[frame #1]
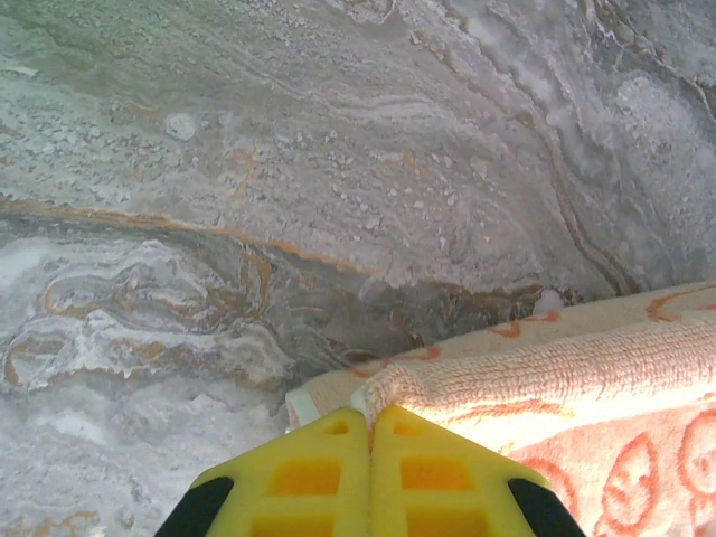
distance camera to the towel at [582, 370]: 123 mm
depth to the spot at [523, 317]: 204 mm
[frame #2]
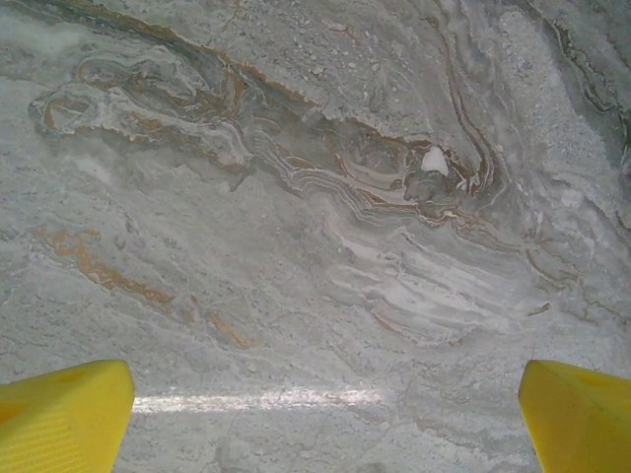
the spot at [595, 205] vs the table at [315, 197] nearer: the table at [315, 197]
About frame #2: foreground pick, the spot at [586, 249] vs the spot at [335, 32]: the spot at [335, 32]
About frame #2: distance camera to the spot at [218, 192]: 210 mm
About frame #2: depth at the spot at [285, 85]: 220 mm
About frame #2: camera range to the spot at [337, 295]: 238 mm
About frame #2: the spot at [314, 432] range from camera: 237 mm
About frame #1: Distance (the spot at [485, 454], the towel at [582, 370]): 68 mm
